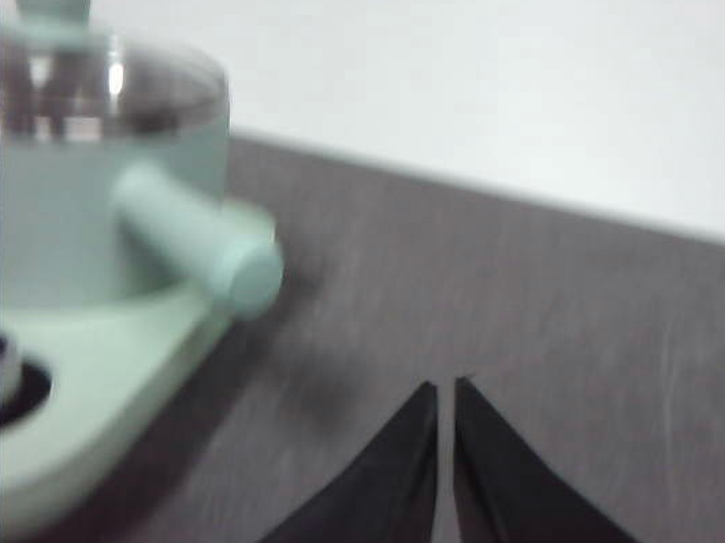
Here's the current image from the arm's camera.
How deep is the pot at 92,208 relative to the fingertips, in the gripper's pointing direction? Report lengths in inches. Reply in plain English.

About 5.8 in.

Gripper needs to go left or right to reach the pot at 92,208? Reply in plain English.

The pot at 92,208? left.

